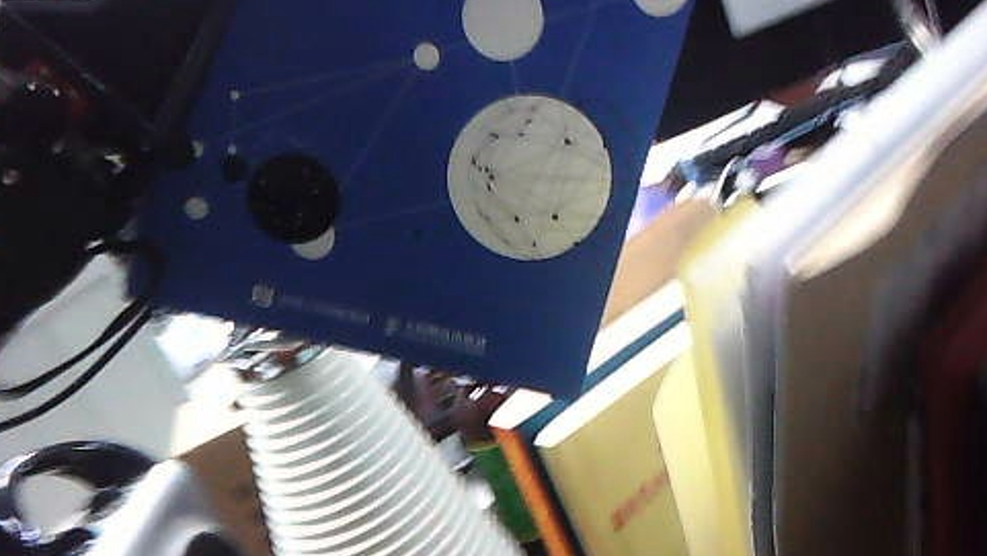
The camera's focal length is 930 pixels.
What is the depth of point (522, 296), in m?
0.354
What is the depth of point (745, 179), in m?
1.243
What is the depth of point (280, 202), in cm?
33.5
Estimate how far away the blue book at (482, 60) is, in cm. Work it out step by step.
True size: about 15.3 cm
Endpoints: (239, 5), (664, 102)
Size in the image = sqrt((664 - 239)^2 + (102 - 5)^2) = 436 px
Distance from the camera = focal length * true size / size in the image = 930 * 15.3 / 436 = 32.6 cm
